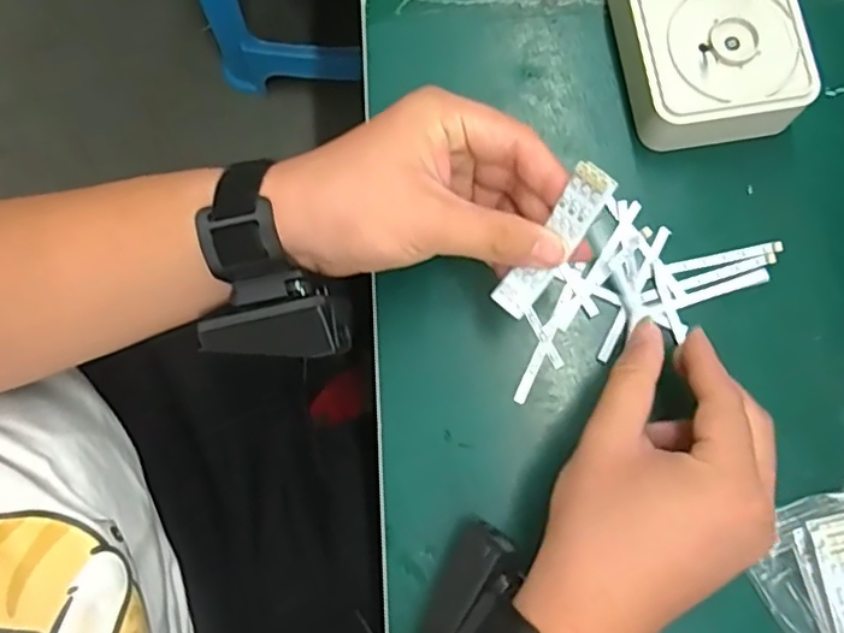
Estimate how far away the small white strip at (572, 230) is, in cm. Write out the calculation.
Edges: (602, 169), (507, 312)
Real size ≈ 8.2 cm
Size in the image = √((602 − 507)² + (312 − 169)²) = 172 px
Focal length ≈ 680 px
Distance from the camera = focal length × real size / size in the image = 680 × 8.2 / 172 = 32.4 cm
